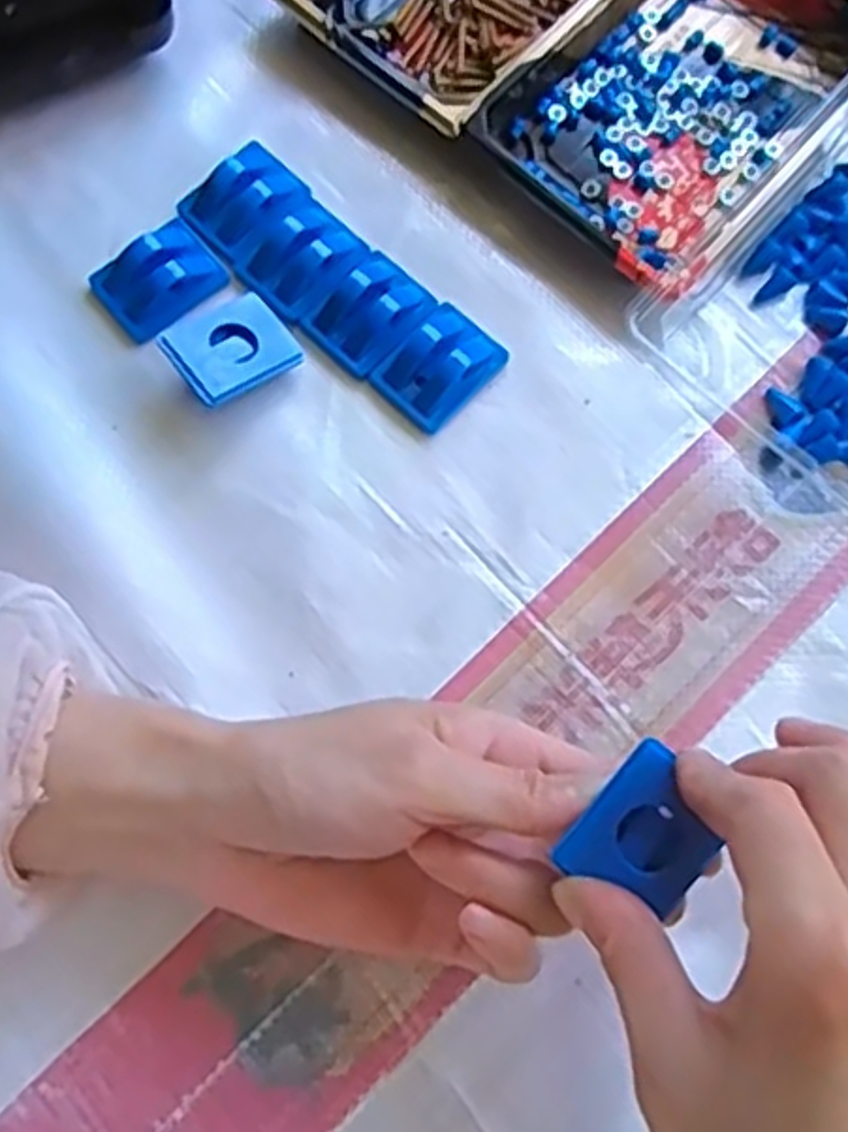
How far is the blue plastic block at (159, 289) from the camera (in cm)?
41.1
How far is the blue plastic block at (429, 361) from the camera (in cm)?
40.3
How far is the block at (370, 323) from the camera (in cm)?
40.9
